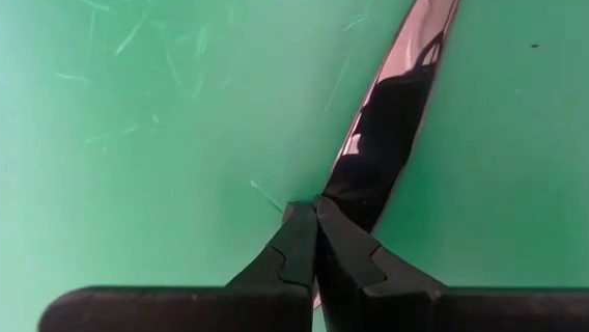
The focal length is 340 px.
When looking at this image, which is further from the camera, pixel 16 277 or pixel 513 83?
pixel 16 277

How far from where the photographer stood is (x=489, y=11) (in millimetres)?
90

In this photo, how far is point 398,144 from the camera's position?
97 mm

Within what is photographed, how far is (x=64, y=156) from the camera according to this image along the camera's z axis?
0.121 m

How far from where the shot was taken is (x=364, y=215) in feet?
0.339

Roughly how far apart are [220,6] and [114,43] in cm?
3.9

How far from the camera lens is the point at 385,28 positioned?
95 millimetres

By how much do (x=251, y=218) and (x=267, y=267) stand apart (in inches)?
1.89

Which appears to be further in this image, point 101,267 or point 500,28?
point 101,267

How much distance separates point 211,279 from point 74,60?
0.091 metres

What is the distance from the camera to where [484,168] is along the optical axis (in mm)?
96

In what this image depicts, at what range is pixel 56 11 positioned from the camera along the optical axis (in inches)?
4.44

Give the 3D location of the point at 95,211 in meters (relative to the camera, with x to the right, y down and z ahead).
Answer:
(-0.074, 0.017, 0.122)

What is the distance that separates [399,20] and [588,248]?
0.083 m

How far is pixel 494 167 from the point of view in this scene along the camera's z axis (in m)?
0.095

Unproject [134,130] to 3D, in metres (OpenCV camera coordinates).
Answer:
(-0.056, -0.012, 0.115)

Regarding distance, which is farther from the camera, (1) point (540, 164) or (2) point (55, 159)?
(2) point (55, 159)

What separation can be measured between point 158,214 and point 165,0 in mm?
72

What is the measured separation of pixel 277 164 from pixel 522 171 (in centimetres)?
7.0

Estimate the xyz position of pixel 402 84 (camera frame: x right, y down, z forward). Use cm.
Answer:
(3.0, -2.3, 9.5)

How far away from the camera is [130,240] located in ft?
0.399
